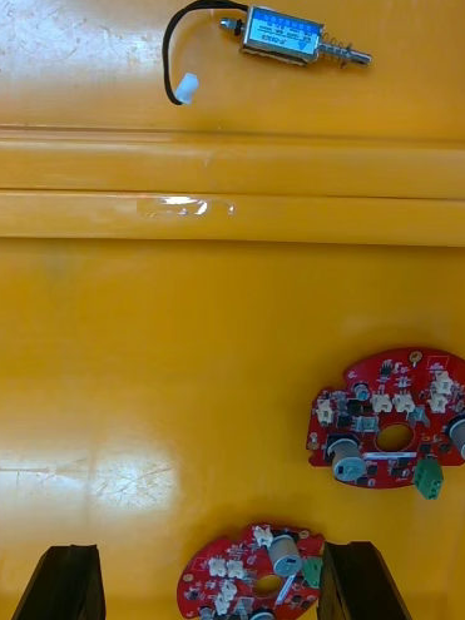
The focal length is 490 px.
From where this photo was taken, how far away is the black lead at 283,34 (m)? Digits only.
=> 0.190
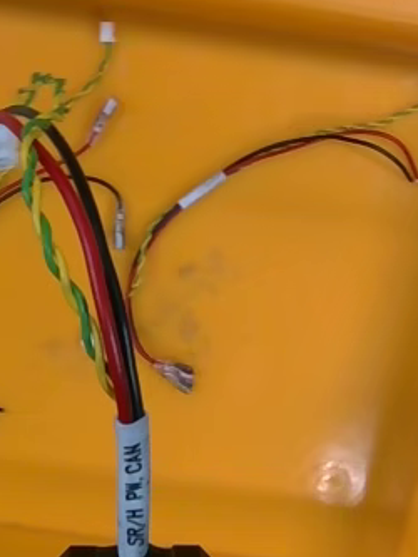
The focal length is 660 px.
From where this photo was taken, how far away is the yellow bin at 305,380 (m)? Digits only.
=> 0.333
